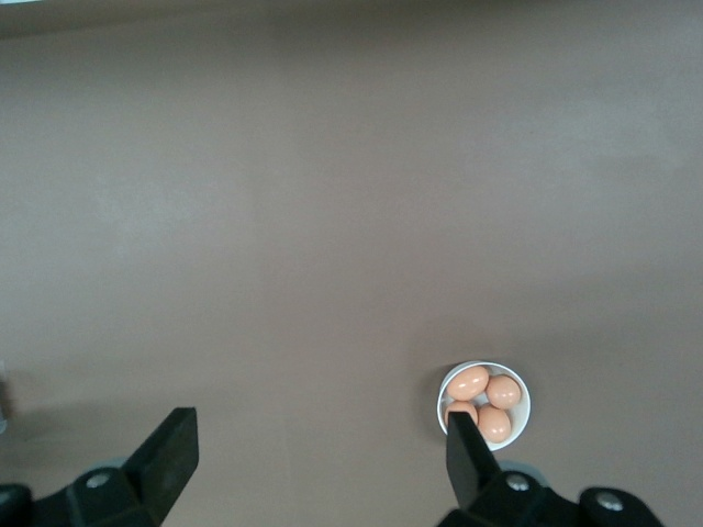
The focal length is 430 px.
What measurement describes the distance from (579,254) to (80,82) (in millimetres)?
705

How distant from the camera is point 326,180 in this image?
0.566 metres

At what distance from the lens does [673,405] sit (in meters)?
0.586

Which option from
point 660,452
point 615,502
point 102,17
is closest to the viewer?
point 615,502

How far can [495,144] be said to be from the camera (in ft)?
1.838

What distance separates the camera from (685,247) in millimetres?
568

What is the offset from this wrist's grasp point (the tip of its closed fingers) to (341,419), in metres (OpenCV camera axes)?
(-0.008, 0.157, 0.430)

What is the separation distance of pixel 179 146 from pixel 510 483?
0.575 metres

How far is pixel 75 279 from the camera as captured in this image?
581 mm

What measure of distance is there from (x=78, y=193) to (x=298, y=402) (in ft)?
1.357

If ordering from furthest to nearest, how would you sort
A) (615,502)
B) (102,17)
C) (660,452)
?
(660,452), (102,17), (615,502)

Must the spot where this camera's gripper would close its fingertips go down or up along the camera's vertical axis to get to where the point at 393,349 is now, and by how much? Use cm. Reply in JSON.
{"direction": "down", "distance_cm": 5.6}

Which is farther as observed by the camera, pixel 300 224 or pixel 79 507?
pixel 300 224

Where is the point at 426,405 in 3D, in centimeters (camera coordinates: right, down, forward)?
(10.1, 19.5, 59.0)

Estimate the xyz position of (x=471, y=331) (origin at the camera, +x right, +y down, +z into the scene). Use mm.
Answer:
(161, 90, 580)

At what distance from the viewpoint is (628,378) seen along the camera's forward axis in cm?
58.3

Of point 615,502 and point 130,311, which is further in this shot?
point 130,311

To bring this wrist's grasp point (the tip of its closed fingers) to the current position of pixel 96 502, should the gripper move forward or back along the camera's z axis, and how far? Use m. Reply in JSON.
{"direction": "back", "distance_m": 0.067}

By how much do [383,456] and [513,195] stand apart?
40.1 cm

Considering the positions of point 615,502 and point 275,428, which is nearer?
point 615,502

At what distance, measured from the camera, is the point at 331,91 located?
55.7cm

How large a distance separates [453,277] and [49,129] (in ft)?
1.892

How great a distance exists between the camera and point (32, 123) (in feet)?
1.849

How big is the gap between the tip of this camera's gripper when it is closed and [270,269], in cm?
42.9

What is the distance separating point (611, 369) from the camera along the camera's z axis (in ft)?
1.911

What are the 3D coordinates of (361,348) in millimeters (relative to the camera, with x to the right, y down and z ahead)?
(11, 114, 585)

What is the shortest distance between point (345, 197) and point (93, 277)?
0.363 meters
